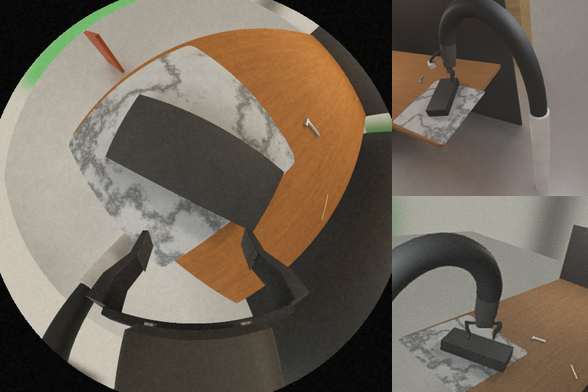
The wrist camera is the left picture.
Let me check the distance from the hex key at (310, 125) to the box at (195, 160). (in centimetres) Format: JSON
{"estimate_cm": 30.1}
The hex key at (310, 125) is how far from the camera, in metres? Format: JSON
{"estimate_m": 0.194}
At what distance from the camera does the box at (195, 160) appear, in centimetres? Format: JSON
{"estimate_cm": 16.3}
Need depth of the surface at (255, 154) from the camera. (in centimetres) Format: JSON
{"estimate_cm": 16.4}
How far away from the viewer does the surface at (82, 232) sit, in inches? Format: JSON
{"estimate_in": 40.9}
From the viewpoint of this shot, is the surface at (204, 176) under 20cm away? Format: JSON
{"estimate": true}
